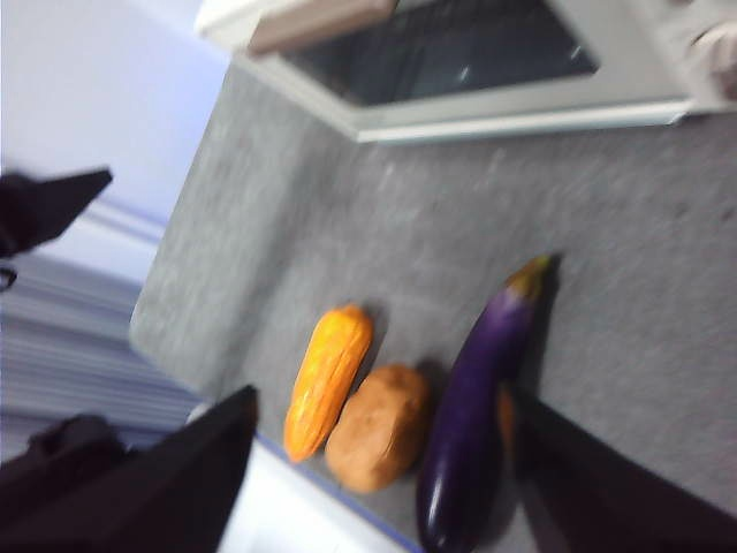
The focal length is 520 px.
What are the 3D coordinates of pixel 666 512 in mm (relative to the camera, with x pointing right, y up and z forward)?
(39, -32, 70)

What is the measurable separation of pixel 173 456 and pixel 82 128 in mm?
1206

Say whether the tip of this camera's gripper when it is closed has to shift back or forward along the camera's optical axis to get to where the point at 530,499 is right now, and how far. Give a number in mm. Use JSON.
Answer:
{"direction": "back", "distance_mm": 19}

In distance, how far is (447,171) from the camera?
1.467ft

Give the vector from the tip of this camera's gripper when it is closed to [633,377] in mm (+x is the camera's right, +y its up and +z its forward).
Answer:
(144, -28, 172)

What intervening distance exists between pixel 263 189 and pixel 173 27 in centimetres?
65.5

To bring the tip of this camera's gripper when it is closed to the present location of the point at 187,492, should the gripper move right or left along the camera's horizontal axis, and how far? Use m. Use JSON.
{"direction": "left", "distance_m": 0.033}

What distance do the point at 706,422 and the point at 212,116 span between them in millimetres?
826

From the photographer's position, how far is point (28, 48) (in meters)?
0.967

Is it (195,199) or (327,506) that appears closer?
(327,506)

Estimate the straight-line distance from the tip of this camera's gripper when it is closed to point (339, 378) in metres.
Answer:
0.309

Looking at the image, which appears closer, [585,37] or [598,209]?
[585,37]

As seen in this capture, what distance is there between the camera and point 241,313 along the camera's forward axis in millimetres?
611

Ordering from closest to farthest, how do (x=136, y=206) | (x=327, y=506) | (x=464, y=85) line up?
(x=464, y=85)
(x=327, y=506)
(x=136, y=206)

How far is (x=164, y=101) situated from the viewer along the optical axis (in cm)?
114.6

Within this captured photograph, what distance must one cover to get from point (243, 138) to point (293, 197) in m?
0.206

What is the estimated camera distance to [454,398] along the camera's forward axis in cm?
32.1

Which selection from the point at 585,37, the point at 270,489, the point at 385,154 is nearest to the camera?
the point at 585,37

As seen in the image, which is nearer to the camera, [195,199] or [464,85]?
[464,85]

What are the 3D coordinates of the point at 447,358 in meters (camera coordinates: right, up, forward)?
(0.052, -0.063, 0.387)

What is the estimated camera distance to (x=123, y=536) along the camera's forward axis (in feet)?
0.228

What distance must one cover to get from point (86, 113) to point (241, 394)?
117.6 centimetres

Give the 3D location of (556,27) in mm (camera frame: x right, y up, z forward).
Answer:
(90, 125, 262)

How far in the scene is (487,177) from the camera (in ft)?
1.357

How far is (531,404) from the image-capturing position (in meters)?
0.107

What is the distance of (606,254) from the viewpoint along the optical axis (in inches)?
12.89

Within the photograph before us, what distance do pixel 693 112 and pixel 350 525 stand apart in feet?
1.218
